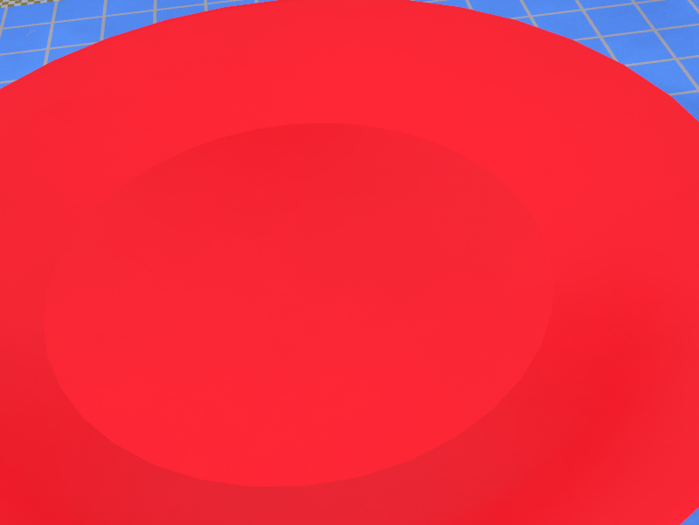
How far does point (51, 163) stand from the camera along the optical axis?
0.893 feet

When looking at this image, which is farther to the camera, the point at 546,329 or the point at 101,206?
the point at 101,206

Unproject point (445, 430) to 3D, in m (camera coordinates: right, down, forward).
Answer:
(0.021, 0.036, 0.204)

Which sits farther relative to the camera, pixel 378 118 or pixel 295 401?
pixel 378 118

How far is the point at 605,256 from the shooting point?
0.23m

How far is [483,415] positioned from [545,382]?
0.02 metres

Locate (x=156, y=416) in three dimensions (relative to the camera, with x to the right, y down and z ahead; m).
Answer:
(-0.043, 0.034, 0.212)

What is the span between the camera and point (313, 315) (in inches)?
9.12

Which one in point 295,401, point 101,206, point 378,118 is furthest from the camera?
point 378,118

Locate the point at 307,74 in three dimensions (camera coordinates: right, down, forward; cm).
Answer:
(-1.3, -5.9, 29.9)

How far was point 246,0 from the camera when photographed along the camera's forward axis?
0.36 metres

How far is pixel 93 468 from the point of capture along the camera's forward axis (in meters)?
0.20

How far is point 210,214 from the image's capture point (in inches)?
10.30

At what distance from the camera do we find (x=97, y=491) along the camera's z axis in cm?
19.3

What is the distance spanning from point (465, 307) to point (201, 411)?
0.07 metres

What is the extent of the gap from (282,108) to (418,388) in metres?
0.12

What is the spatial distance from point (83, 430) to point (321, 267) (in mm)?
72

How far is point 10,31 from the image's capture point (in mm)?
352

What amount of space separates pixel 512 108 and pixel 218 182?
0.09 metres

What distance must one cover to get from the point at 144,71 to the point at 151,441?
136mm

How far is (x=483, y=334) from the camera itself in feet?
0.73

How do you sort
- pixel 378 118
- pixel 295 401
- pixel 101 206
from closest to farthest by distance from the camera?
pixel 295 401, pixel 101 206, pixel 378 118
